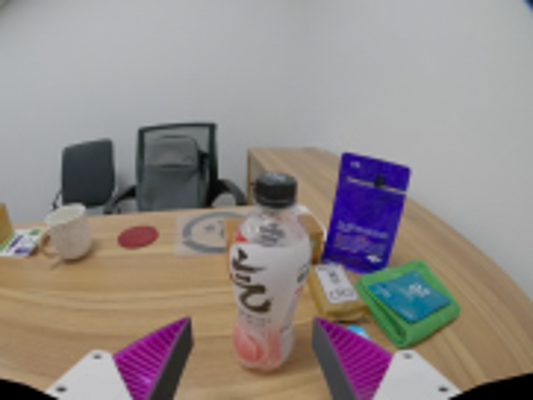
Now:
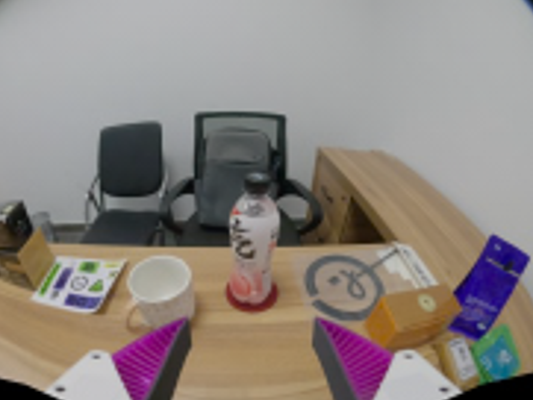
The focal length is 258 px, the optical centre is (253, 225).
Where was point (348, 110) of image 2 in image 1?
[284, 115]
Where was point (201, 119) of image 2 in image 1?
[143, 132]
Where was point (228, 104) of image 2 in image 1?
[171, 120]
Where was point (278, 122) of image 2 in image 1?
[209, 129]
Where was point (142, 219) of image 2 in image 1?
hidden
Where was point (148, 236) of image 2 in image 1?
hidden
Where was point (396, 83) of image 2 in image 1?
[323, 83]
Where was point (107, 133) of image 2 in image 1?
[68, 151]
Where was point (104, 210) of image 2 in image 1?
hidden
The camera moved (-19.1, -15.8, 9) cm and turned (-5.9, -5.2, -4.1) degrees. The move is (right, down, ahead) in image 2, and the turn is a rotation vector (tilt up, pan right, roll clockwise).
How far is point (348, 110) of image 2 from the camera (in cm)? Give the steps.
In image 1: (284, 115)
Lens distortion: too large to triangulate
Depth ≈ 141.9 cm
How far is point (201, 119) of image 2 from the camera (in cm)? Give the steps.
In image 1: (143, 132)
Lens distortion: too large to triangulate
Depth ≈ 109.9 cm
